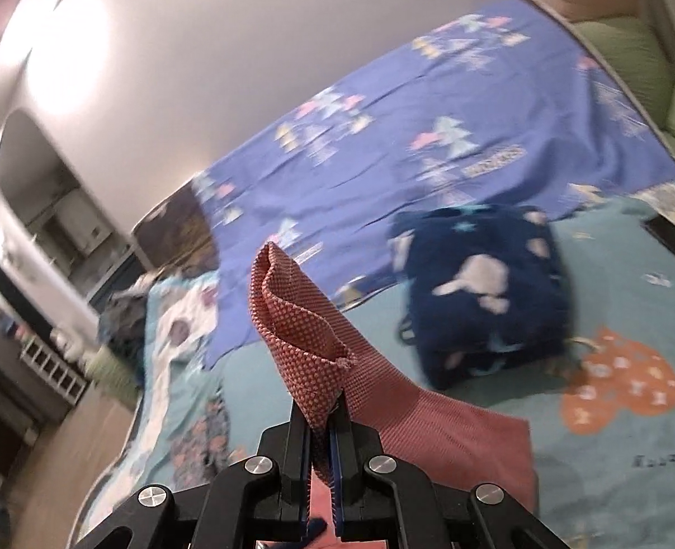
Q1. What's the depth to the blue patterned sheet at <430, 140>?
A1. 34.5 inches.

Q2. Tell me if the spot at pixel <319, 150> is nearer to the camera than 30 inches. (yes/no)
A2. No.

